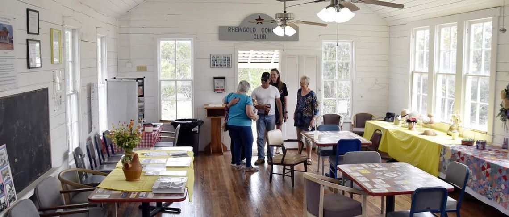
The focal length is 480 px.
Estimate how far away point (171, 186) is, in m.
4.480
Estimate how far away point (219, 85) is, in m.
10.281
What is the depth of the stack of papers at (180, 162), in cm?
547.7
